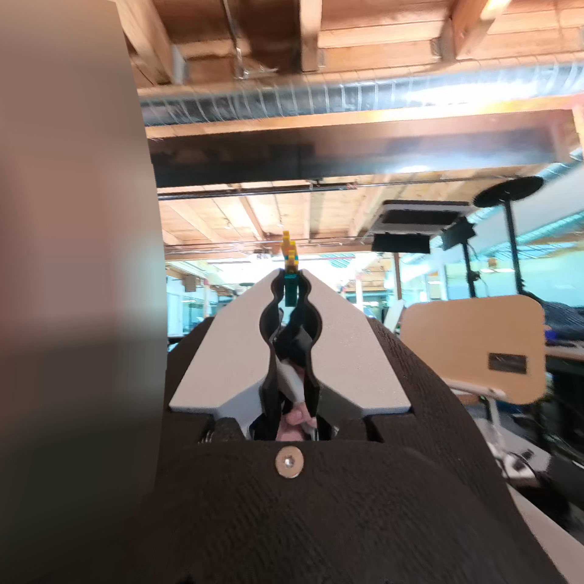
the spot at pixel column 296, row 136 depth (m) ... 2.37
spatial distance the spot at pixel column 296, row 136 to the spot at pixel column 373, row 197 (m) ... 2.58
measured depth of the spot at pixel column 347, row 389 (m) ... 0.07
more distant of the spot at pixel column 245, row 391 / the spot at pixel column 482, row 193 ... spot at pixel column 482, row 193
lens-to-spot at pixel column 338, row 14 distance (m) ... 1.98
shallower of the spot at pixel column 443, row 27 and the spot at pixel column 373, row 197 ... spot at pixel column 443, row 27
